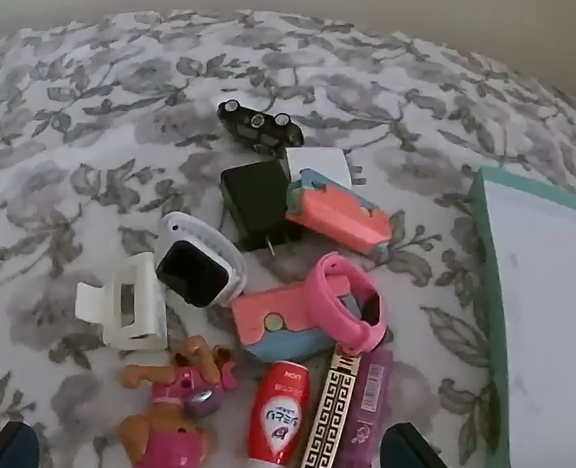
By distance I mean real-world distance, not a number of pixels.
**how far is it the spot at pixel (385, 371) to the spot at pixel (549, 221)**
~8.7 inches.

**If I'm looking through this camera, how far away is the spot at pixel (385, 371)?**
~8.3 inches.

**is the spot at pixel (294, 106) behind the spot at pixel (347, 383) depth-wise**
Yes.

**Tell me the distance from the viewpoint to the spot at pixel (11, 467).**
~2.7 inches.

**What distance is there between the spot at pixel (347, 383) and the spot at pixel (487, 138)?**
~11.3 inches.

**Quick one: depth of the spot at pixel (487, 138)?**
~14.0 inches.

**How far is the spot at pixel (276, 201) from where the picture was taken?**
~10.1 inches.

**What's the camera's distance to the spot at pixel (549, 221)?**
~11.9 inches.

